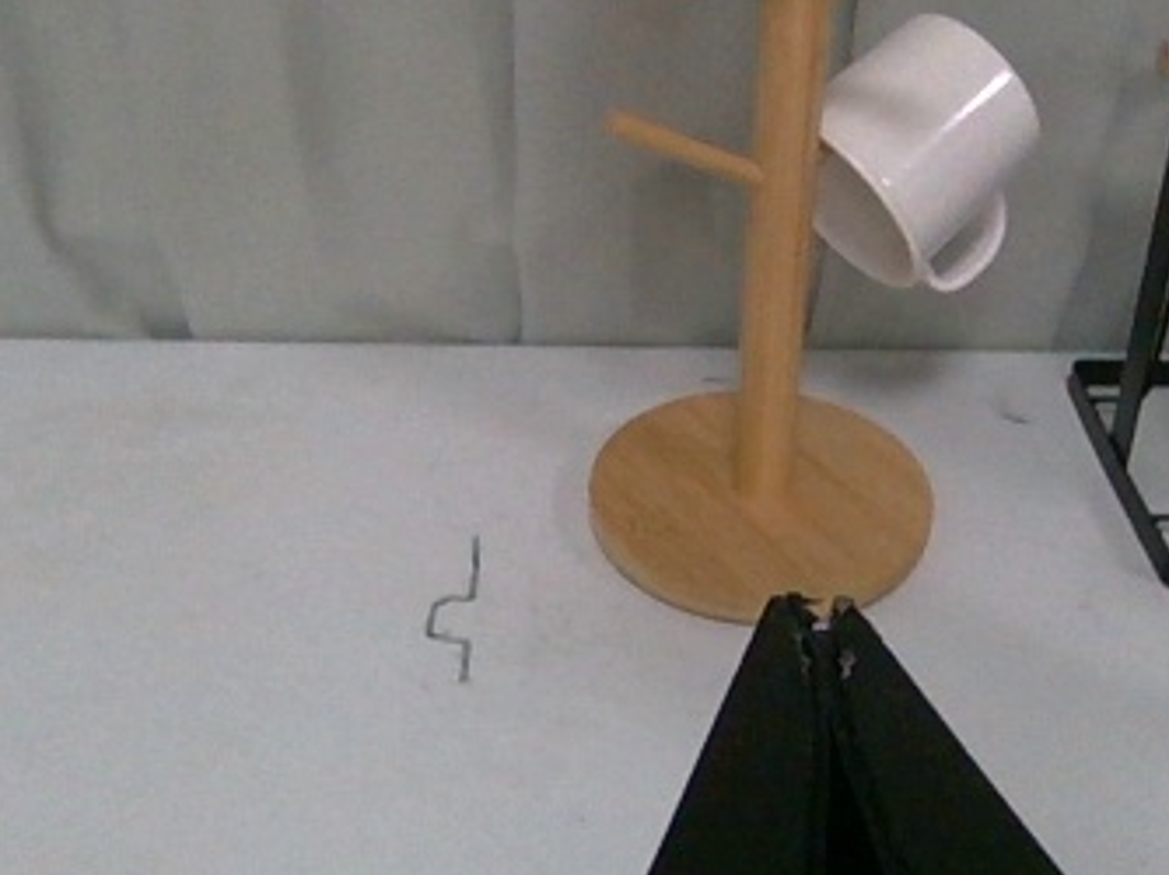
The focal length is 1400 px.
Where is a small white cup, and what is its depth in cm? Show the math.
Location: (925, 120)
Edges: (876, 277), (962, 26)
Apparent span = sqrt((962 - 876)^2 + (277 - 26)^2) = 265 px
Real span: about 9.0 cm
Distance = focal length * real span / apparent span = 1400 * 9.0 / 265 = 47.5 cm
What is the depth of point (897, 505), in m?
0.51
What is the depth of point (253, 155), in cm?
54.6
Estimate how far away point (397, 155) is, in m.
0.55
